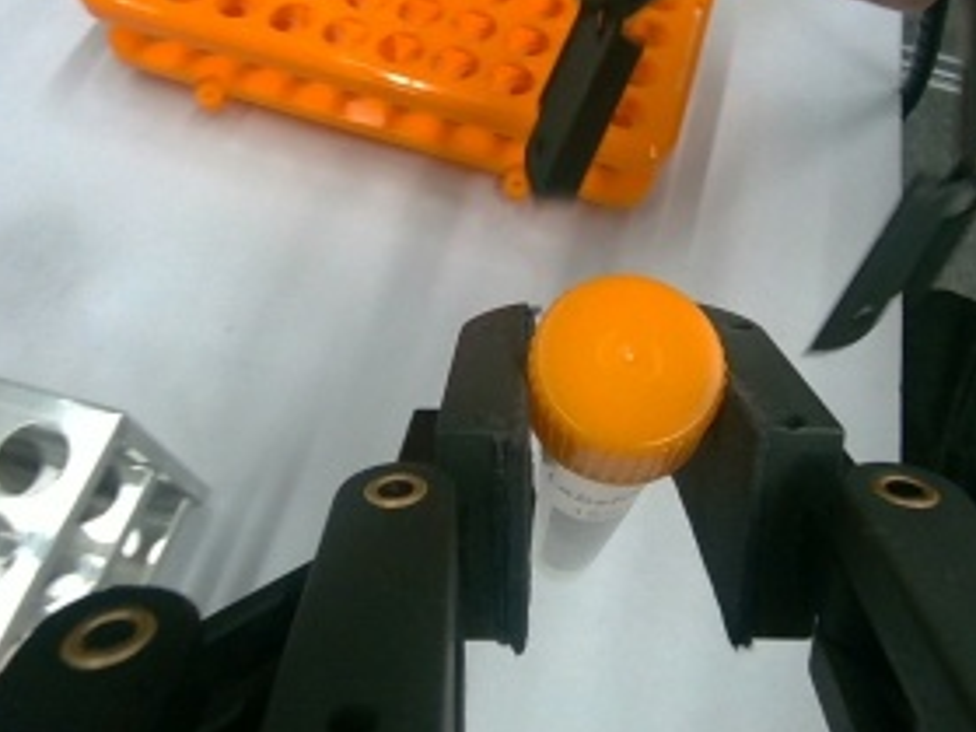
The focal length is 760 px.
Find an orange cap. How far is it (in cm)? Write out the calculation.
Position in the image: (627, 373)
Edges: (627, 274), (627, 481)
Apparent span = 481 - 274 = 207 px
Real span: about 2.5 cm
Distance = focal length * real span / apparent span = 760 * 2.5 / 207 = 9.2 cm
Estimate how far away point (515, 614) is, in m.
0.080
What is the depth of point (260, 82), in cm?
31.4
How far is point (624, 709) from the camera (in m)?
0.239
